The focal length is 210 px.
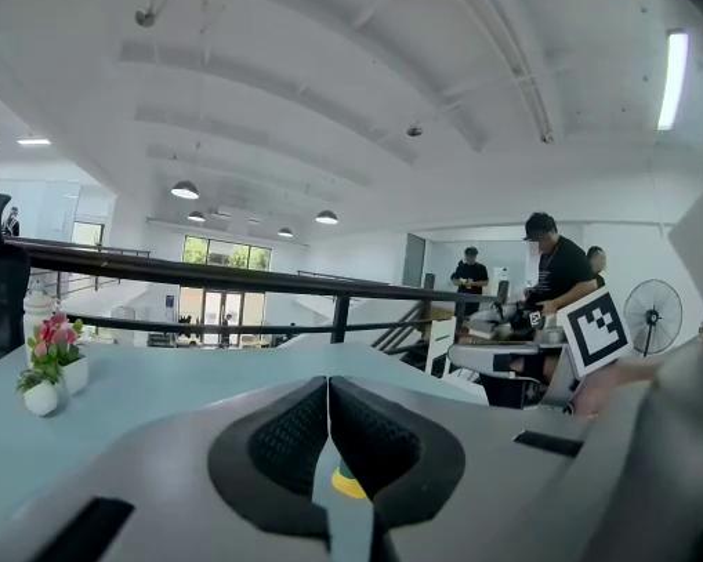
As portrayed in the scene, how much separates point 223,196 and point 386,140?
14.412ft

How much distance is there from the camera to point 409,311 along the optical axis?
3.693 meters

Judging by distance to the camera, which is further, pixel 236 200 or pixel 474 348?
pixel 236 200

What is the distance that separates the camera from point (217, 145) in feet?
10.320

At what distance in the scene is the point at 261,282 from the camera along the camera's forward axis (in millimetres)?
729

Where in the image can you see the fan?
[653,316]

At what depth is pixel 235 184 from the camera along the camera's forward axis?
454.6cm

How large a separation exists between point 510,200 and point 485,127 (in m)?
1.453

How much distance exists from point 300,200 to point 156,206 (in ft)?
13.129

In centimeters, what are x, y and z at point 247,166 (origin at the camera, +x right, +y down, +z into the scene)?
(-229.9, -263.6, 401.0)

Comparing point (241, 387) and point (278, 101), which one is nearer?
point (241, 387)

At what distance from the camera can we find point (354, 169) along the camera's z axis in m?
4.380

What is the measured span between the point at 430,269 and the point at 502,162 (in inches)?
119.80

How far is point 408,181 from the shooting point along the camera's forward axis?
4.574 meters

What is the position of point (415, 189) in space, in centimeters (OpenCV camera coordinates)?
(147.9, -205.4, 450.1)

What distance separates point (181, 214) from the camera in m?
4.268

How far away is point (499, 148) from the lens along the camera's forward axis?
2.783 m
